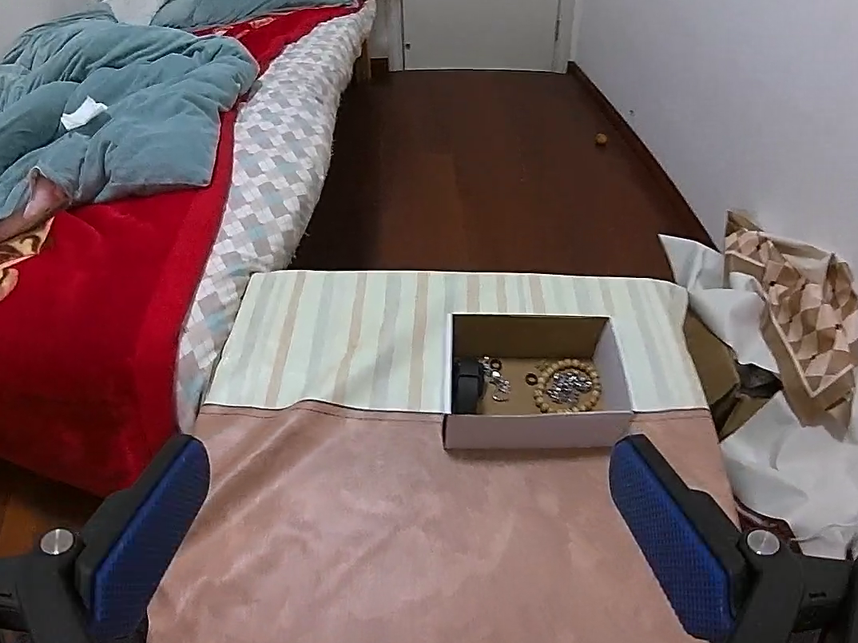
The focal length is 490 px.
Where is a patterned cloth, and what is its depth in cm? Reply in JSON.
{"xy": [284, 125], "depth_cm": 91.7}
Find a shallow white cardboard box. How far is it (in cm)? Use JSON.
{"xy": [600, 428], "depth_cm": 43.0}
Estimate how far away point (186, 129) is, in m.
0.745
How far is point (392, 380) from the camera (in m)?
0.530
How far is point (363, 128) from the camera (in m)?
1.893
